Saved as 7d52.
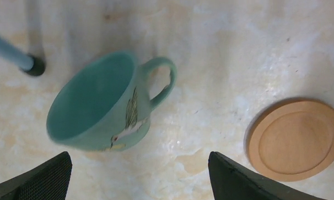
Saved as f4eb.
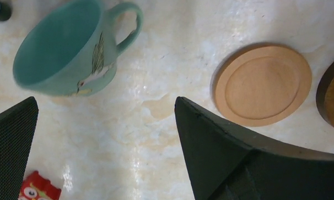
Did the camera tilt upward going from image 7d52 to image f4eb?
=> No.
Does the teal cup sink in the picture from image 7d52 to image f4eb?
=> No.
